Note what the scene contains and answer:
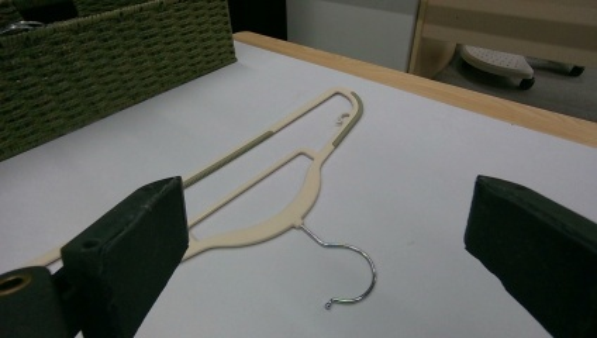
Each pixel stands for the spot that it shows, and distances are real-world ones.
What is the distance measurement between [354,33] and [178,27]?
50.47 inches

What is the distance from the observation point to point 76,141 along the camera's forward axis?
0.376m

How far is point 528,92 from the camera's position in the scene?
1.540 m

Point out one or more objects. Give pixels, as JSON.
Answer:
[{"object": "bare wire hook", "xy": [373, 272]}]

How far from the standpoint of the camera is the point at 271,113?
39.9 centimetres

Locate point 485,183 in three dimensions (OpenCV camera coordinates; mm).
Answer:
(52, 4, 85)

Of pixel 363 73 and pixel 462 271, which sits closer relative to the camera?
pixel 462 271

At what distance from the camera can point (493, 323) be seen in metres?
0.191

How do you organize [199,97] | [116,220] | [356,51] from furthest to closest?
1. [356,51]
2. [199,97]
3. [116,220]

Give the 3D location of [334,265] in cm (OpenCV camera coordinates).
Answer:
(2.7, 7.3, 22.9)

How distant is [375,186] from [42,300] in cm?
26.4

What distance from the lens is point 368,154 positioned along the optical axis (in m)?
0.324

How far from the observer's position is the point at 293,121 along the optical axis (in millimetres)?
380

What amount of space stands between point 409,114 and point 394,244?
19.4 centimetres

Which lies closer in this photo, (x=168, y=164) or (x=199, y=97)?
(x=168, y=164)

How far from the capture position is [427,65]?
159.3cm

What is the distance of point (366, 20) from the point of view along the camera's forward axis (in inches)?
57.56

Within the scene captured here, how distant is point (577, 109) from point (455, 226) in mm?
1669
